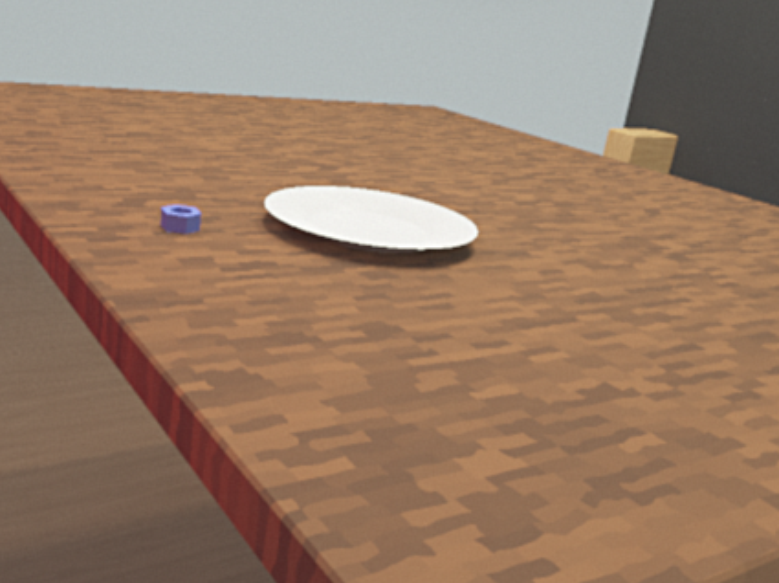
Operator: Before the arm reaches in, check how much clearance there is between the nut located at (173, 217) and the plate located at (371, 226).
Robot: 5.5 cm.
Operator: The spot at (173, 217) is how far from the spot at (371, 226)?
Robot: 16.6 cm.
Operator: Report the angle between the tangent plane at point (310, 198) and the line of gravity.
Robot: 74°.
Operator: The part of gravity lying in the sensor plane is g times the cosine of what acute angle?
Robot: 19°.
